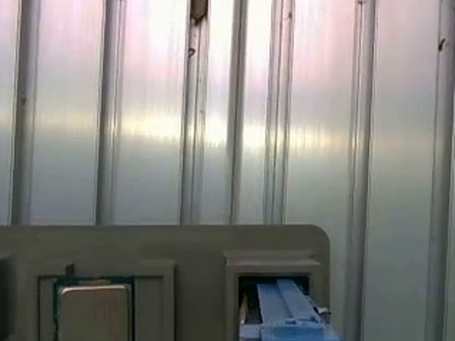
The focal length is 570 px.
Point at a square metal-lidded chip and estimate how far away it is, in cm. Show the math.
Position in the image: (93, 307)
Opposite edges: (57, 318), (130, 318)
Size in the image = 130 − 57 = 73 px
Actual size ≈ 3.1 cm
Depth = focal length × actual size ÷ size in the image = 570 × 3.1 ÷ 73 = 24.2 cm
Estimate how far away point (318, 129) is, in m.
0.270
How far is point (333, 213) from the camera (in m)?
0.269
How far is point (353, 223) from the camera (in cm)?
27.1
